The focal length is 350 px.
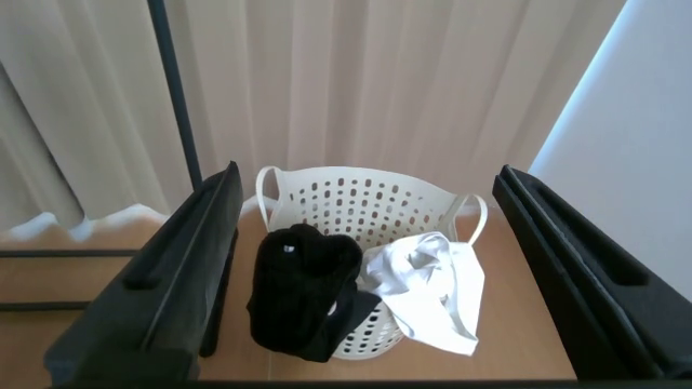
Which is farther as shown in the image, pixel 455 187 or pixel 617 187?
pixel 455 187

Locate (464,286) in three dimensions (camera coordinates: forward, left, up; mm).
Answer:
(585, -200, -154)

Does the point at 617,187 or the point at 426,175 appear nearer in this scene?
the point at 617,187

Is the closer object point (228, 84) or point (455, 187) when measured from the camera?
point (228, 84)

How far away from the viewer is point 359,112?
944 mm

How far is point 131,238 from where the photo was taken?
1.047m

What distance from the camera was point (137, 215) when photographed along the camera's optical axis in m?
1.110

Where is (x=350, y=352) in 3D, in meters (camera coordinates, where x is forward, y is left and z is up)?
(0.796, -0.014, -0.360)

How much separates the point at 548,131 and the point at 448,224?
0.548 metres

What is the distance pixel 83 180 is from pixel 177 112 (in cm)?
58.3

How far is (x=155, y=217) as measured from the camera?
1.102 m

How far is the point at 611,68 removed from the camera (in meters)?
0.870

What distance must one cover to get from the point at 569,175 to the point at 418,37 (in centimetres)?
60.4

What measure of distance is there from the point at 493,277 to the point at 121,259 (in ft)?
3.567

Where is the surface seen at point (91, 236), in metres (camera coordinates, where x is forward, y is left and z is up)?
(1.039, 0.761, -0.124)

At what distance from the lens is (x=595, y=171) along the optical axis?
91.8 cm

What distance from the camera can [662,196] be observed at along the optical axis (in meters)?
0.742

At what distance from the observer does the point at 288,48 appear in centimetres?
81.1

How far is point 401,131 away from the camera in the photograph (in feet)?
3.305

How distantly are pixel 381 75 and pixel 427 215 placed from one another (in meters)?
0.370

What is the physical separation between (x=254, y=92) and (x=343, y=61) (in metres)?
0.242
